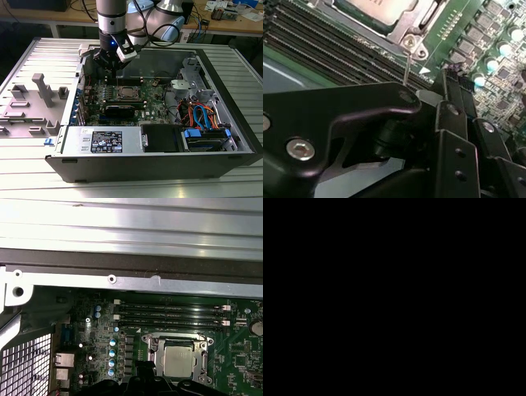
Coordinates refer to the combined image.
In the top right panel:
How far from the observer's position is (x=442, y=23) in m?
0.21

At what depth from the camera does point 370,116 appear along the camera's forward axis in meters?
0.10

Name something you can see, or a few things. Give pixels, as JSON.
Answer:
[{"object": "thin wire locking lever", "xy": [407, 68]}]

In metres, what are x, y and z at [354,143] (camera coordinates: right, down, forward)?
(-0.013, 0.015, 0.105)

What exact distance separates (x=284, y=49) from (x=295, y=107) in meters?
0.16

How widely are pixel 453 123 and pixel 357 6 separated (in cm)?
12.4

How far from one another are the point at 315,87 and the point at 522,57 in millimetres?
153

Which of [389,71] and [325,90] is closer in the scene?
[325,90]

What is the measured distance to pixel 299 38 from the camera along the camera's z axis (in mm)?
228

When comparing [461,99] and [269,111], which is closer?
[269,111]

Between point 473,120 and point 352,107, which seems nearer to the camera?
point 352,107

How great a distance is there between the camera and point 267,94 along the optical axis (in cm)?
8.6

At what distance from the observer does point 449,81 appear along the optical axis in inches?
5.83

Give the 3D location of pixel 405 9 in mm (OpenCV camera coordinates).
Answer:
(8, -57, 204)

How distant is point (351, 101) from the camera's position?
99 millimetres

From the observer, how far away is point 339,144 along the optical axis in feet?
0.32

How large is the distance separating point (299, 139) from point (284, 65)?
176 millimetres

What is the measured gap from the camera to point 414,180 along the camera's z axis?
0.287 ft
